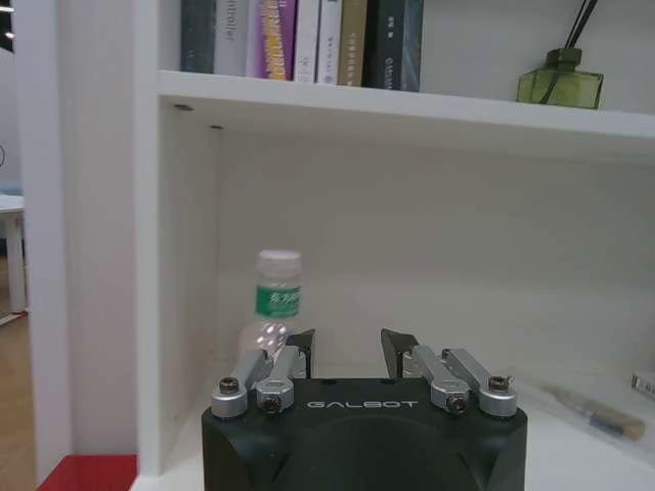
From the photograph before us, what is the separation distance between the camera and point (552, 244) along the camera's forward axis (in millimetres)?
572

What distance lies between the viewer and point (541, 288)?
1.910 feet

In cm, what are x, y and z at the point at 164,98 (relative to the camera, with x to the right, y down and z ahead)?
(-12.4, -11.6, 30.3)

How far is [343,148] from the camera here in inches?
20.94

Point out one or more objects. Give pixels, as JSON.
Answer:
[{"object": "clear bottle", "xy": [268, 308]}]

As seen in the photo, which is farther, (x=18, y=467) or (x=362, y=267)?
(x=18, y=467)

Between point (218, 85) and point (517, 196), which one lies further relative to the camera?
point (517, 196)

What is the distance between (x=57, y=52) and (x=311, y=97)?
39.7cm

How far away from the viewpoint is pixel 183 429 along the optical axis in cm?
40.9

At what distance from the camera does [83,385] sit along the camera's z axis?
22.55 inches

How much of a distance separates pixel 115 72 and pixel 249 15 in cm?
25.5

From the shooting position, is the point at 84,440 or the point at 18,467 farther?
the point at 18,467

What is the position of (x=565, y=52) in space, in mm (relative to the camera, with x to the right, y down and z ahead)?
(290, -245, 491)

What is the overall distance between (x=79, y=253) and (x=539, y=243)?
0.636 meters

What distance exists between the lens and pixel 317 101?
30.4cm

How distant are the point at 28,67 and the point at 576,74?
67.7 cm

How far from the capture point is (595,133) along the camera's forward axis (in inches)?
12.87

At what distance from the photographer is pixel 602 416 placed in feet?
1.536
